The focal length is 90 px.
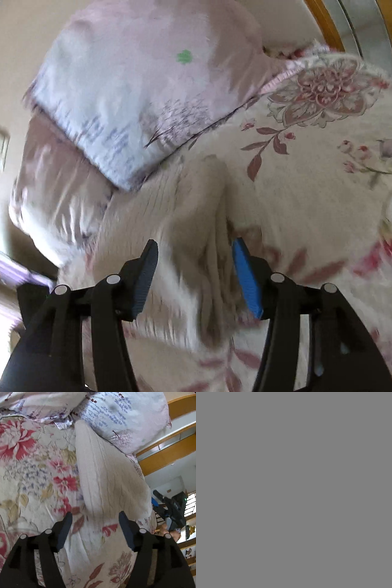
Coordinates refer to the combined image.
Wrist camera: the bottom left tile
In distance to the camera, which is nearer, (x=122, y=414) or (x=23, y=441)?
(x=23, y=441)

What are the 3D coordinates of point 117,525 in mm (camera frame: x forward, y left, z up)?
(196, -43, -79)

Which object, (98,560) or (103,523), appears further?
(103,523)

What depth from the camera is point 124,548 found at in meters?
0.183

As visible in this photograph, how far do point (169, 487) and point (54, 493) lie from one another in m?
5.660

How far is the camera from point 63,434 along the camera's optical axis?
0.183m

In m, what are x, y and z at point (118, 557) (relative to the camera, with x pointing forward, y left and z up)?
(0.159, -0.047, -0.148)

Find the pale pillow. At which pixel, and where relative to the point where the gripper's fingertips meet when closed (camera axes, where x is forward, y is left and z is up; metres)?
(126, 419), offset (0.108, -0.104, 0.277)

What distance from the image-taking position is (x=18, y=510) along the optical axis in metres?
0.077

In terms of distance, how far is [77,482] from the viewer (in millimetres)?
167

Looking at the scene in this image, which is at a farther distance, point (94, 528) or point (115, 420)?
point (115, 420)

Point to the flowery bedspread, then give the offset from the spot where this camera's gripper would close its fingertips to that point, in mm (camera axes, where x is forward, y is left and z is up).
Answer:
(21, 476), offset (-39, 98, 54)

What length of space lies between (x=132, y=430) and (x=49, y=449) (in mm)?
317

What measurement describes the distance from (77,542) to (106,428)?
1.084 feet

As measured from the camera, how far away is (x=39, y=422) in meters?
0.138

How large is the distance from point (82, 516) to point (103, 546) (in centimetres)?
6.8

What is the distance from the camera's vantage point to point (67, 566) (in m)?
0.088

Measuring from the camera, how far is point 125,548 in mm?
184

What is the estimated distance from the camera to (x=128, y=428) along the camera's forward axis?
0.913 ft
